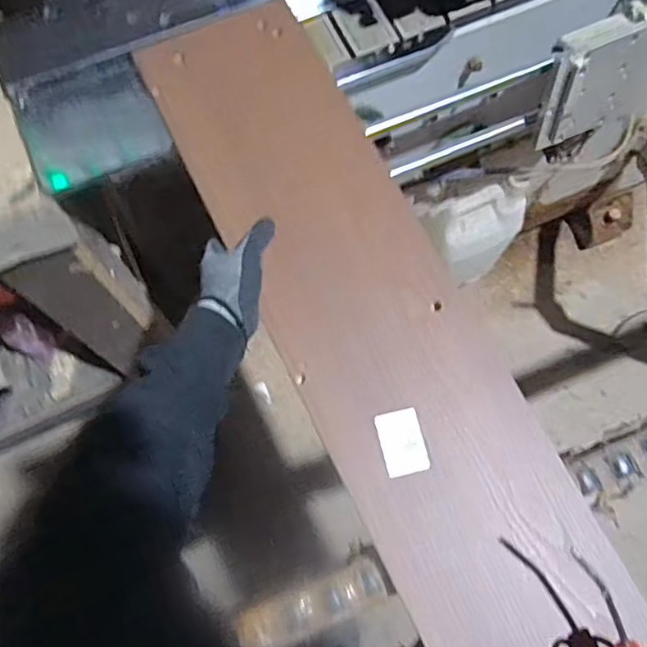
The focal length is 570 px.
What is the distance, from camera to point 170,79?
2.286 feet

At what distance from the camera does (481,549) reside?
1.714ft

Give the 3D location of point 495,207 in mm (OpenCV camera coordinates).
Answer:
(316, -208, 1073)

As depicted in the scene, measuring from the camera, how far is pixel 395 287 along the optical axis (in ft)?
2.018

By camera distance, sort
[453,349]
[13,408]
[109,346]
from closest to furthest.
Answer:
[453,349]
[109,346]
[13,408]

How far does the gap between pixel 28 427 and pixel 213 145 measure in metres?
0.875

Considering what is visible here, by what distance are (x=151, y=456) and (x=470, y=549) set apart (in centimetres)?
30.5

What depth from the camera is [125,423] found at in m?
0.448

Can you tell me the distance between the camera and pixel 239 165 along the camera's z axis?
0.660 meters

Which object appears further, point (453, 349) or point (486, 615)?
point (453, 349)

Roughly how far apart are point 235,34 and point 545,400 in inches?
46.95

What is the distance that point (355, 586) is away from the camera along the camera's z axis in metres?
0.531

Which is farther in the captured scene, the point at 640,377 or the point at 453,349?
the point at 640,377

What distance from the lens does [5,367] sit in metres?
1.236

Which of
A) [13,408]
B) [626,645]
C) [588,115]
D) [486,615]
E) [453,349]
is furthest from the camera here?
[13,408]

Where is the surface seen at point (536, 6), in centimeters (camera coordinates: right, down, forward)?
(28.4, -41.8, 80.3)

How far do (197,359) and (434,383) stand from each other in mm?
234

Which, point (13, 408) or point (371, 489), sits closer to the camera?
point (371, 489)

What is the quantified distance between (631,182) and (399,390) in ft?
4.258

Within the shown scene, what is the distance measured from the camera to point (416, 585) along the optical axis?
513mm

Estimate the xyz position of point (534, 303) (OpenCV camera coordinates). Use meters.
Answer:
(0.598, -0.050, 1.625)

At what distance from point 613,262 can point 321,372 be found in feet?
4.551

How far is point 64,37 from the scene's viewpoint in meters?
0.720
